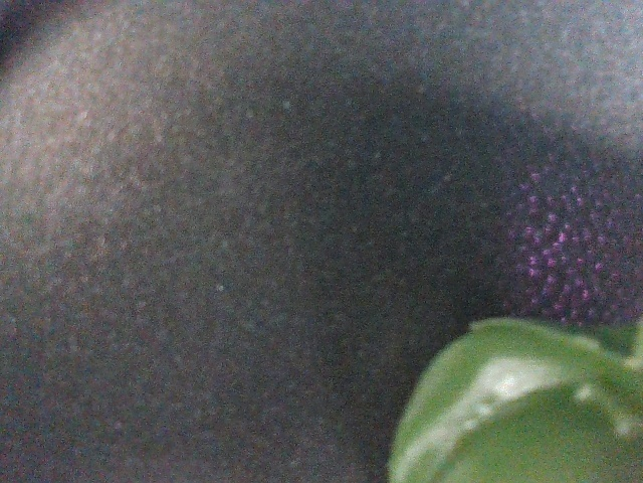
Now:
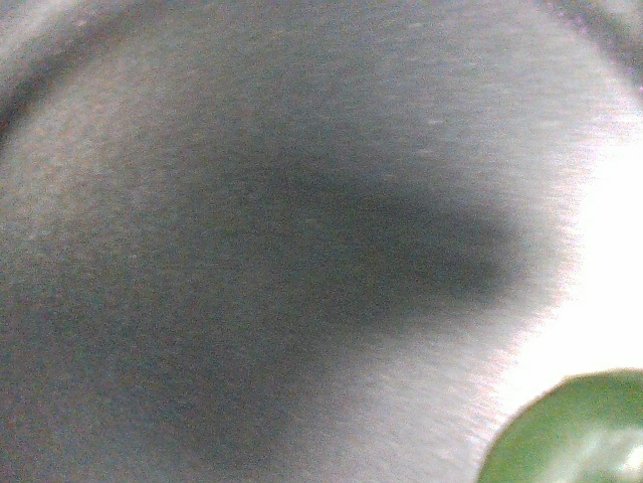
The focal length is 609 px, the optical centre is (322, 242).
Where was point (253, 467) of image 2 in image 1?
out of view
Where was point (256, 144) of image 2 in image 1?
[440, 97]
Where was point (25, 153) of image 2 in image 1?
[30, 103]
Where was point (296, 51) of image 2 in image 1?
out of view
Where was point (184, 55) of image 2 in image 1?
out of view
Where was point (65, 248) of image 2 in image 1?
[97, 272]
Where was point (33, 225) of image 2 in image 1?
[41, 232]
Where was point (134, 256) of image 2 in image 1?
[216, 289]
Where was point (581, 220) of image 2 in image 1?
out of view
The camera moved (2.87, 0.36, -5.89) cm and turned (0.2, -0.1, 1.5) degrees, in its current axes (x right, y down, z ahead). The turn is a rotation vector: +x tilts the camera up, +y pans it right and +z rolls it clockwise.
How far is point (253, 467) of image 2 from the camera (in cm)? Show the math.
In image 1: out of view, so can't triangulate
Depth ≈ 13.6 cm
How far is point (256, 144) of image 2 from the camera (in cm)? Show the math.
In image 1: (440, 97)
Lens distortion: small
Without the rotation = (440, 97) rotated by (-0.2, 0.1, -1.5) degrees = (437, 96)
Shift in x = 437 − 256 = 181 px
Pixels from centre = 437 − 322 = 115 px
Depth = (focal length × move right − pixels from centre × move ahead) / shift = (609 × 2.87 − 115 × (-5.89)) / 181 = (1747.83 − (-677.35)) / 181 = 2425.18 / 181 = 13.4 cm
